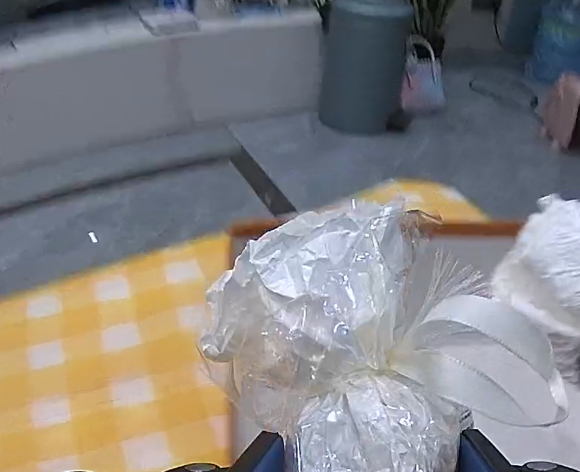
Find out if the surface at (388, 74) is farther than 3.1 metres from the camera
Answer in JSON.
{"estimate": false}
Compute the depth of the surface at (524, 94) in camera coordinates. In m, please. Answer in JSON.
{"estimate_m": 2.13}
Which one is closer to the lens, the surface at (575, 70) or the surface at (240, 179), in this image? Answer in JSON.
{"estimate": "surface at (240, 179)"}
